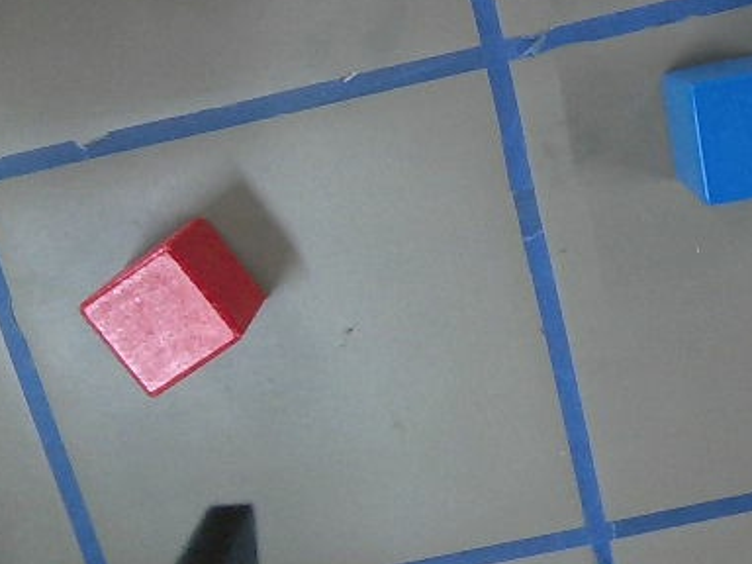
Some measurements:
(1) Sweeping right in the camera image, does the gripper travel away from or toward the red block seen at (185, 302)?
Solution: Away from.
(2) From the camera's view, which way would the red block seen at (185, 302) have to be slid to move it away from the gripper, left or right?
Solution: Left.
